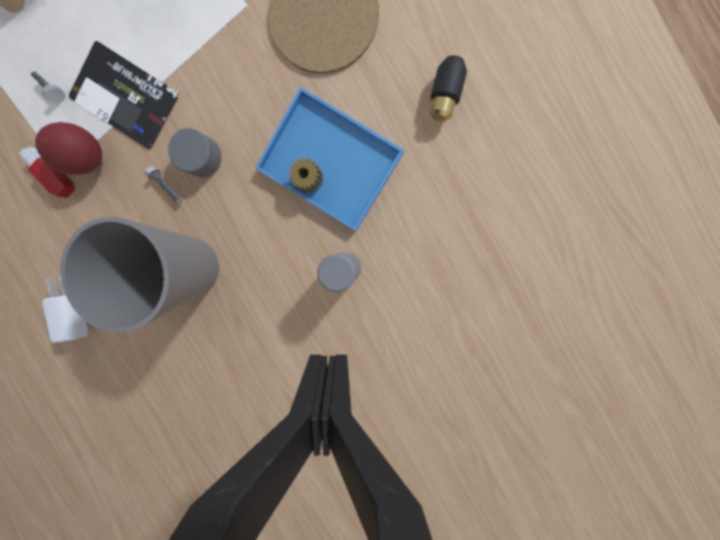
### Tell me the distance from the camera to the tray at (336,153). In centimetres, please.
About 25.3 centimetres

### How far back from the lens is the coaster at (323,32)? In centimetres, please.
About 24.6 centimetres

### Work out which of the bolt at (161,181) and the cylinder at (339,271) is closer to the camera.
The cylinder

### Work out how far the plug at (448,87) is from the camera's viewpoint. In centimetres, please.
About 22.4 centimetres

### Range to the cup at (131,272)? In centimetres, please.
About 24.3 centimetres

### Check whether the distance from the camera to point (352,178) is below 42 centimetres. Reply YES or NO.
YES

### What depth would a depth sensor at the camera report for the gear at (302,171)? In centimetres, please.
About 24.4 centimetres

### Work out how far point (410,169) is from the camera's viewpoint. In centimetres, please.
About 25.2 centimetres

